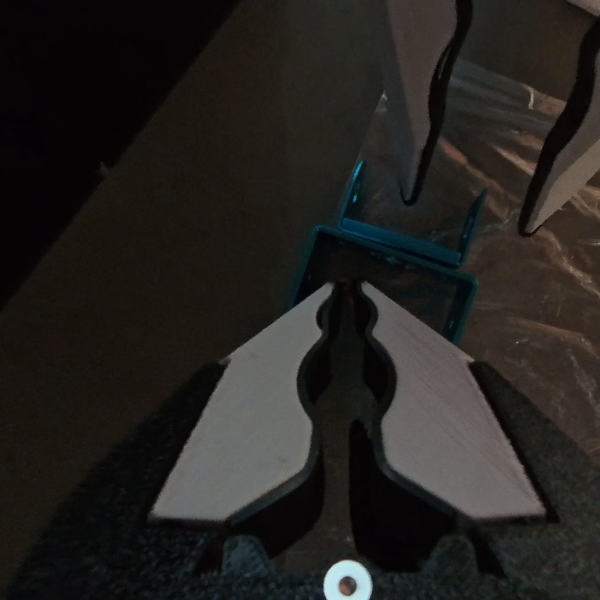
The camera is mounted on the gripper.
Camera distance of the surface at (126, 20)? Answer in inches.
about 6.8 in
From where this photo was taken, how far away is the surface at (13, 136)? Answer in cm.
about 17.5 cm
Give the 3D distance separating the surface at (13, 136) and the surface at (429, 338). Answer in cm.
about 17.3 cm
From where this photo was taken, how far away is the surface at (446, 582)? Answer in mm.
about 47 mm
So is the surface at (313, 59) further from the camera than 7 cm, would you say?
yes
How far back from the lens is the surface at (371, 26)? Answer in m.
about 0.156 m
